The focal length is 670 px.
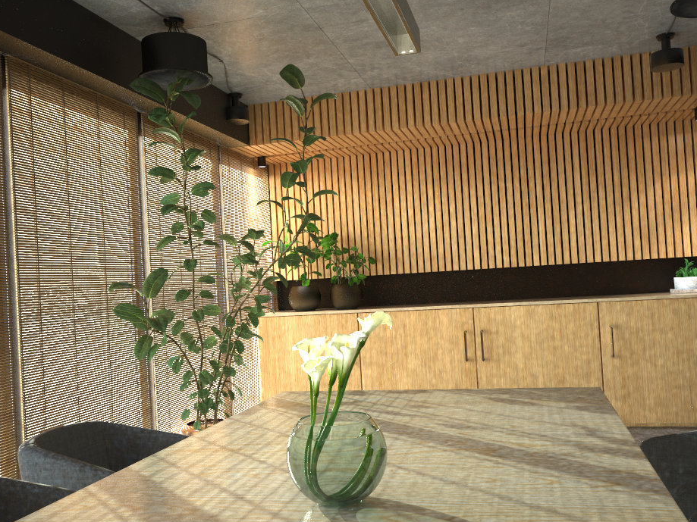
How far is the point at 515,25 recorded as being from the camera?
5.26 metres

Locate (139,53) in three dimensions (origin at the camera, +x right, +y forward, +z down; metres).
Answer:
(-1.58, 5.11, -1.57)

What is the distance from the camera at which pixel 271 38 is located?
17.2ft

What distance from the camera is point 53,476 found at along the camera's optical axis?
287 centimetres

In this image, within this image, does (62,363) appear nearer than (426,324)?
Yes

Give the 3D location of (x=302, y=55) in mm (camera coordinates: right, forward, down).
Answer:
(-382, 5669, -1725)

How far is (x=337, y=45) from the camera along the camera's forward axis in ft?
17.9

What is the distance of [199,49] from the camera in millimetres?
4672

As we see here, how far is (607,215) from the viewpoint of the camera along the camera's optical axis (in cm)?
741

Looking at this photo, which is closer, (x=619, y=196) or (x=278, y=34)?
(x=278, y=34)

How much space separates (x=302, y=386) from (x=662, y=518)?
595 cm

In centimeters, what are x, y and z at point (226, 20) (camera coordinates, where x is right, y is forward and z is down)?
(-88, 485, -172)

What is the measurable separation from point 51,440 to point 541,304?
4977mm

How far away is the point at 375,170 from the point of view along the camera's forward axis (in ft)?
25.9

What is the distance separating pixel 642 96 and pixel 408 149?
8.39 ft

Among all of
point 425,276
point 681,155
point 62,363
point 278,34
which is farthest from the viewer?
point 425,276

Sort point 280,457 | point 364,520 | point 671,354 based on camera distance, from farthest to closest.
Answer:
point 671,354
point 280,457
point 364,520

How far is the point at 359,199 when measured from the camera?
797cm

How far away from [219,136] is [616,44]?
146 inches

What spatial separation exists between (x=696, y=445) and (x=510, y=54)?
4.09 metres

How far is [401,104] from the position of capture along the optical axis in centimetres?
666

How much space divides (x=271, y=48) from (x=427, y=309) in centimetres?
314
